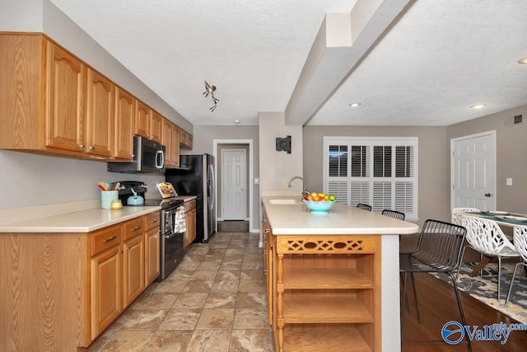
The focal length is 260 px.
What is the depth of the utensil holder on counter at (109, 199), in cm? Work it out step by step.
Edges: (109, 190), (109, 209)
Physical size ≈ 19.1 cm
Apparent size = 209 - 190 = 19 px
Depth = focal length · physical size / apparent size = 260 · 19.1 / 19 = 261.4 cm
